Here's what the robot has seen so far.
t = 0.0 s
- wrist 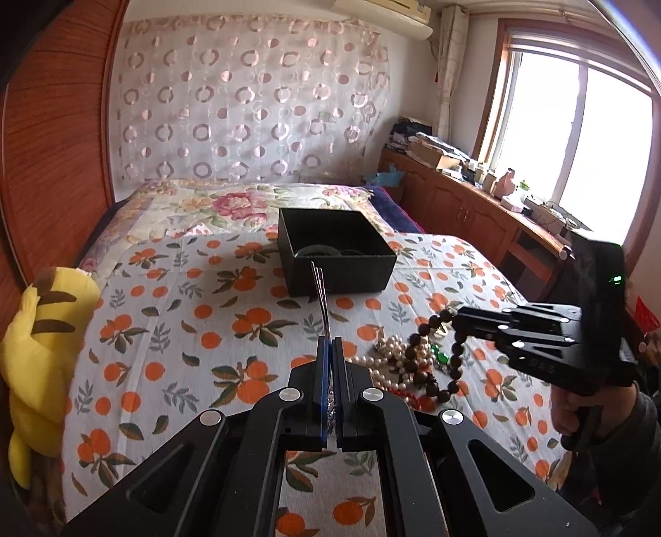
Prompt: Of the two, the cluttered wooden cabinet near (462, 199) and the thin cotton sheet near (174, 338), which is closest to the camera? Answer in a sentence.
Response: Of the two, the cluttered wooden cabinet near (462, 199) and the thin cotton sheet near (174, 338), the one nearest the camera is the thin cotton sheet.

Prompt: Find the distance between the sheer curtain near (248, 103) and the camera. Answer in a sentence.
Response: The camera sees the sheer curtain near (248, 103) at a depth of 155.1 cm.

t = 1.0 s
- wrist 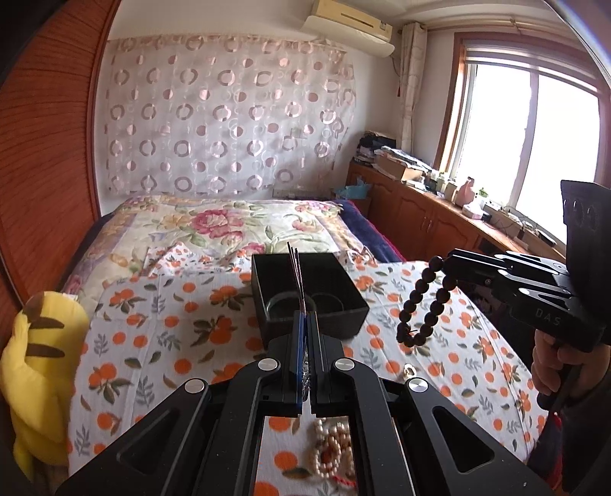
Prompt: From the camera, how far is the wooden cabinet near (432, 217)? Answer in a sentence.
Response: Seen from the camera, the wooden cabinet near (432, 217) lies at a depth of 142.2 cm.

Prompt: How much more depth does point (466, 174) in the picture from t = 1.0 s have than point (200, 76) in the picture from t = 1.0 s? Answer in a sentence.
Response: Depth-wise, point (466, 174) in the picture from t = 1.0 s exceeds point (200, 76) in the picture from t = 1.0 s by 26.5 cm.

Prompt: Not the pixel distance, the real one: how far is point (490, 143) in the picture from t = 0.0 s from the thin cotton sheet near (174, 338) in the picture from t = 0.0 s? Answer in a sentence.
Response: In the real scene, point (490, 143) in the picture from t = 0.0 s and the thin cotton sheet near (174, 338) in the picture from t = 0.0 s are separated by 233.0 cm, point to point.

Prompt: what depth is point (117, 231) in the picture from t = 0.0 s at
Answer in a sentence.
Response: Point (117, 231) in the picture from t = 0.0 s is at a depth of 66.2 cm.

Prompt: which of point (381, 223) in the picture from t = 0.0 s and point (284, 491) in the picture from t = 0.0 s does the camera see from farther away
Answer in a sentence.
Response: Of point (381, 223) in the picture from t = 0.0 s and point (284, 491) in the picture from t = 0.0 s, the one with the larger depth is point (381, 223) in the picture from t = 0.0 s.

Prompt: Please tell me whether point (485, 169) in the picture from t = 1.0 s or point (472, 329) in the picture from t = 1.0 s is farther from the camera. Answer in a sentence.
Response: Of point (485, 169) in the picture from t = 1.0 s and point (472, 329) in the picture from t = 1.0 s, the one farther from the camera is point (485, 169) in the picture from t = 1.0 s.

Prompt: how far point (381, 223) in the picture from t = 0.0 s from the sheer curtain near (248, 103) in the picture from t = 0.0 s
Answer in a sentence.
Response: In the real scene, point (381, 223) in the picture from t = 0.0 s and the sheer curtain near (248, 103) in the picture from t = 0.0 s are separated by 145.1 cm, point to point.

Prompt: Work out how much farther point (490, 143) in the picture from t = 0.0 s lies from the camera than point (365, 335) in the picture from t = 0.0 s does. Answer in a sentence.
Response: The additional distance from the camera to point (490, 143) in the picture from t = 0.0 s, beyond point (365, 335) in the picture from t = 0.0 s, is 129.2 cm.

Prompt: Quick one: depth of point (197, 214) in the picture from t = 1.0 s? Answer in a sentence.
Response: In camera coordinates, point (197, 214) in the picture from t = 1.0 s has a depth of 113.9 cm.

